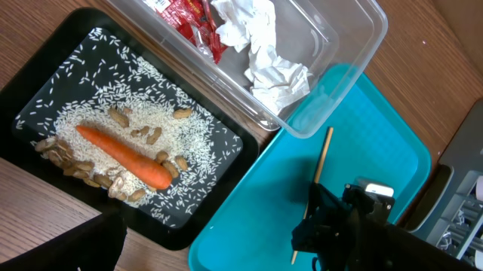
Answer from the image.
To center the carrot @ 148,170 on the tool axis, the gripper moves 11.8 centimeters to the left and 10.2 centimeters down.
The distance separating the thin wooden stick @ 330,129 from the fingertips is 34.5 centimeters.
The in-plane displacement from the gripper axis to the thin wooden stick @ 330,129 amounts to 14.6 centimeters to the right and 9.5 centimeters down.
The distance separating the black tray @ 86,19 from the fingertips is 31.0 centimeters.
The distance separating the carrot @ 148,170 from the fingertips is 24.2 centimeters.
